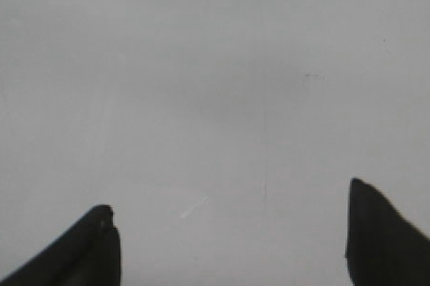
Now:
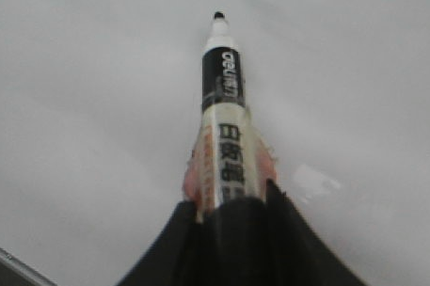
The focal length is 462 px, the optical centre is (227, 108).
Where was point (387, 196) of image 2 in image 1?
[145, 54]
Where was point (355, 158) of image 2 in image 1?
[117, 34]
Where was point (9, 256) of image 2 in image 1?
out of view
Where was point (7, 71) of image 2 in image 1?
out of view
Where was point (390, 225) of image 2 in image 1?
[155, 76]
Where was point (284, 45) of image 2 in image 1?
out of view
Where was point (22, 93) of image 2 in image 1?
out of view
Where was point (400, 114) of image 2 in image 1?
out of view
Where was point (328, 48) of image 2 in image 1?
out of view
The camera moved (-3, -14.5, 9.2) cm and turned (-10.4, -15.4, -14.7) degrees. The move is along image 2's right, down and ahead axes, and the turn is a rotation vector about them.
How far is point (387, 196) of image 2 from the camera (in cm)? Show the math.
Same point in image 1: (145, 54)
Lens distortion: small
Without the rotation = (145, 54) rotated by (10.4, 15.4, 14.7) degrees = (296, -37)
Parallax in y = -37 − 196 = -233 px
Pixels from centre = -37 − 108 = -145 px
Depth = (focal length × move down − pixels from centre × move ahead) / parallax = (462 × (-14.5) − (-145) × 9.2) / (-233) = (-6699 − (-1334)) / (-233) = -5365 / (-233) = 23.0 cm
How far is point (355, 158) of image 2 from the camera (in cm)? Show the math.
Same point in image 1: (117, 34)
Lens distortion: small
Without the rotation = (117, 34) rotated by (10.4, 15.4, 14.7) degrees = (274, -63)
Parallax in y = -63 − 158 = -221 px
Pixels from centre = -63 − 108 = -171 px
Depth = (focal length × move down − pixels from centre × move ahead) / parallax = (462 × (-14.5) − (-171) × 9.2) / (-221) = (-6699 − (-1573.2)) / (-221) = -5125.8 / (-221) = 23.2 cm
